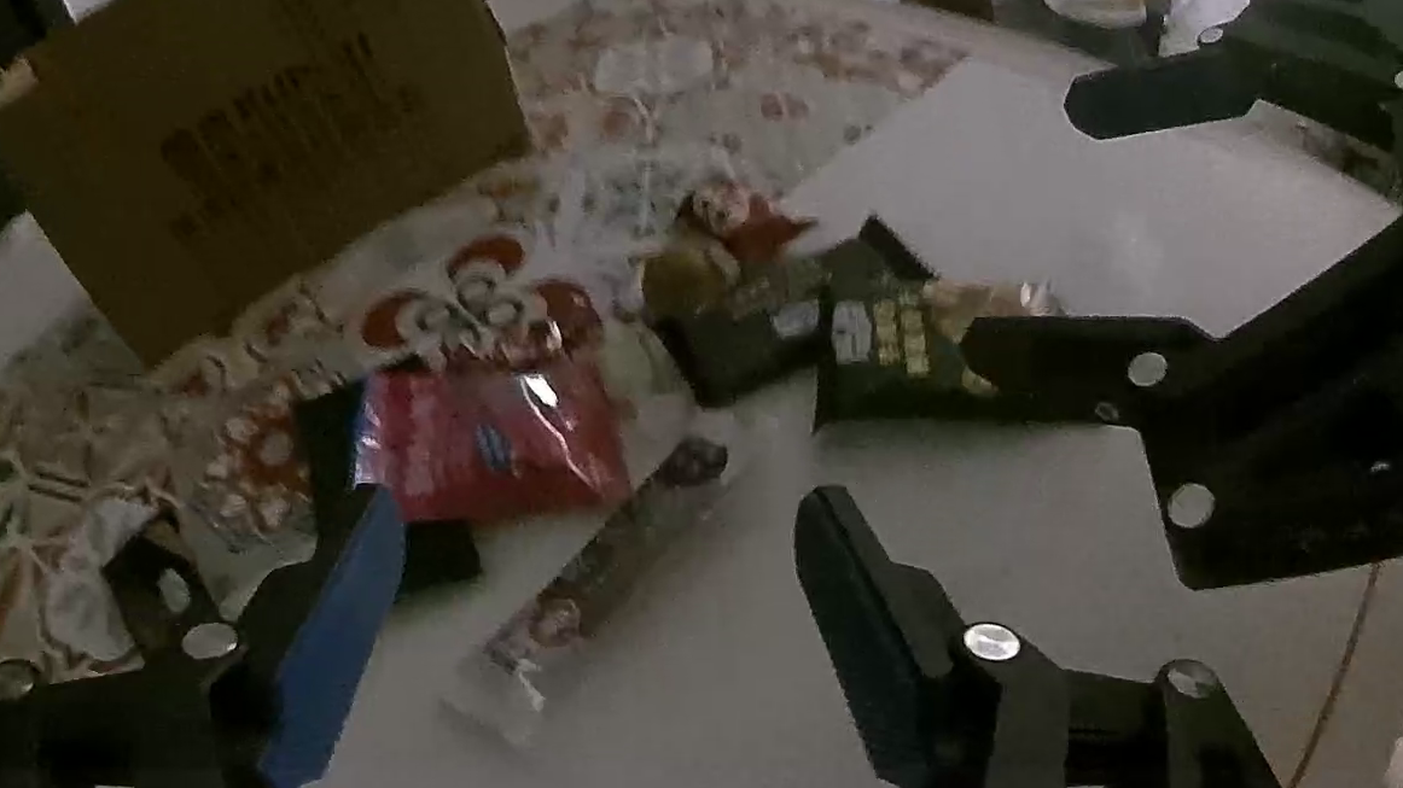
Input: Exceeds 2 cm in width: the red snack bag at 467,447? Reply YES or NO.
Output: YES
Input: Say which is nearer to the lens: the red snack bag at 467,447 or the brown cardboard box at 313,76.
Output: The red snack bag
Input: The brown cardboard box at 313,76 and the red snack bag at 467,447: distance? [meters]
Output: 0.185 m
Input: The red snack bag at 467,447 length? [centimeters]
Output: 7.8 cm
